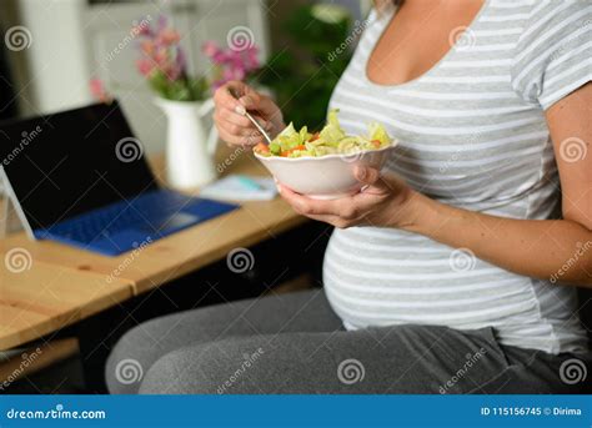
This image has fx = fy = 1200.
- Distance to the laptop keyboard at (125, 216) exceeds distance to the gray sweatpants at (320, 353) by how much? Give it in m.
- That's about 0.40 metres.
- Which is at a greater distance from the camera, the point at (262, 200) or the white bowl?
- The point at (262, 200) is the more distant one.
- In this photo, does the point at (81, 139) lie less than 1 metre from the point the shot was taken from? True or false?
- false
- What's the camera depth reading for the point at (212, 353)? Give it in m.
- 1.59 metres, roughly.
